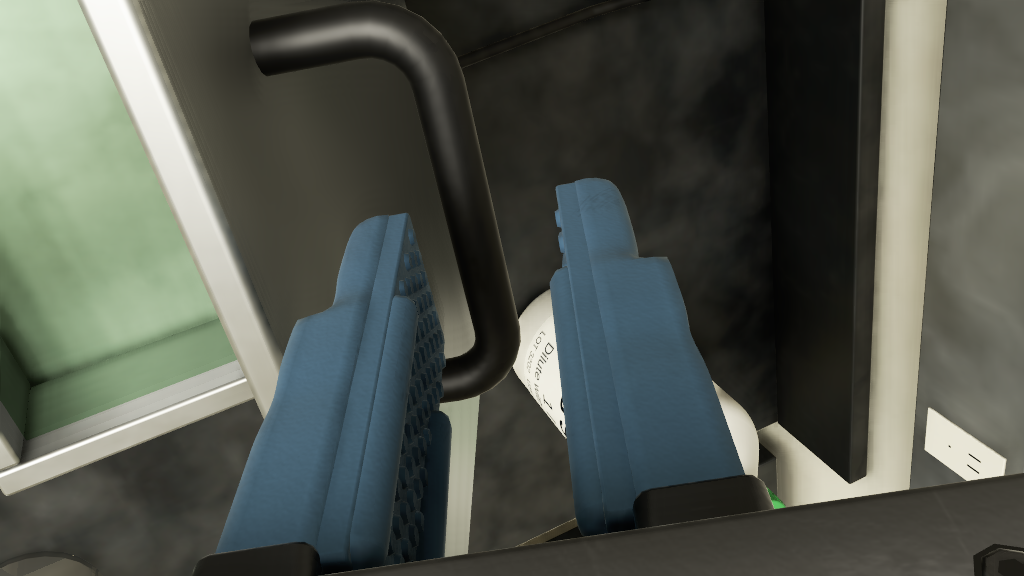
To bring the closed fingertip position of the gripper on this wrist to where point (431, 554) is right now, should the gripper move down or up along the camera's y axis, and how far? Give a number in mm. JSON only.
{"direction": "down", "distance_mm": 39}

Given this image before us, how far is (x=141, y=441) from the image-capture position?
1.139ft

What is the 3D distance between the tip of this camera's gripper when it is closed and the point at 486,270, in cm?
2.1

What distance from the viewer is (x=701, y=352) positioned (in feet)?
2.235

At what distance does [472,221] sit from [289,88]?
44 mm

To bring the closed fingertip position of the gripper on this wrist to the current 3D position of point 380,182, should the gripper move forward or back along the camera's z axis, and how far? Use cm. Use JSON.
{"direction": "forward", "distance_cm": 7.4}

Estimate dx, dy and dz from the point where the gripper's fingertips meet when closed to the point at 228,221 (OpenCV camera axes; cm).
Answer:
(-4.1, -0.6, -2.3)

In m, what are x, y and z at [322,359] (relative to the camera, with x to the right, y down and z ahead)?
(-0.025, 0.009, 0.112)

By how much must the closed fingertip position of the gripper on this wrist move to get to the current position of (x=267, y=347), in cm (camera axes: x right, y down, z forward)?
(-3.8, 1.4, -1.2)

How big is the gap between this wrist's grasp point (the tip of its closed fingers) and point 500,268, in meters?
0.022

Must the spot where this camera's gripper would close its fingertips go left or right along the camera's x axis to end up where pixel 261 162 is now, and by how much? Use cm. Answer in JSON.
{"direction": "left", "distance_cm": 4.0}

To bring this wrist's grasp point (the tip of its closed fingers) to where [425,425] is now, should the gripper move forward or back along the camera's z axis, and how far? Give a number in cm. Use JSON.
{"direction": "back", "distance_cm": 2.3}

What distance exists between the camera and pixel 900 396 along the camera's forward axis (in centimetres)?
61.5

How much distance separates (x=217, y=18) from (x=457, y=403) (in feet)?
0.561

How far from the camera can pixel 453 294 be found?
1.010ft

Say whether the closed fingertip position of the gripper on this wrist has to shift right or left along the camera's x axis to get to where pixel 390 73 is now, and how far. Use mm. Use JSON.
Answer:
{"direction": "left", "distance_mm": 34}

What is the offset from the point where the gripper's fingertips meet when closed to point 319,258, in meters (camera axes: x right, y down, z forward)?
(-0.035, -0.002, 0.016)

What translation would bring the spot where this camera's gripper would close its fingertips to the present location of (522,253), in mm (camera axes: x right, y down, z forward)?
(10, -19, 421)

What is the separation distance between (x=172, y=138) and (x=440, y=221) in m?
0.184

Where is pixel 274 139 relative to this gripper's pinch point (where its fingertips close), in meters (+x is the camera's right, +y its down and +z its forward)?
(-0.040, -0.023, 0.001)
